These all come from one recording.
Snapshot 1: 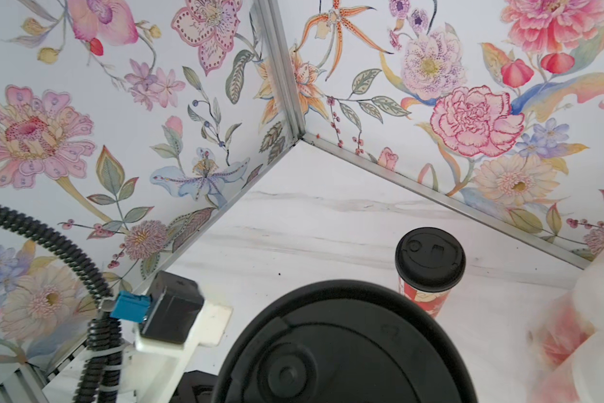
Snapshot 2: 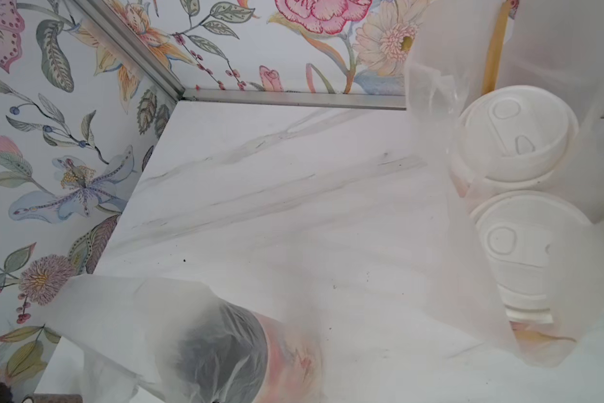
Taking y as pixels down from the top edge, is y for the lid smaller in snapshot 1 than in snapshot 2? no
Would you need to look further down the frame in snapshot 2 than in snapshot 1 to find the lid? no
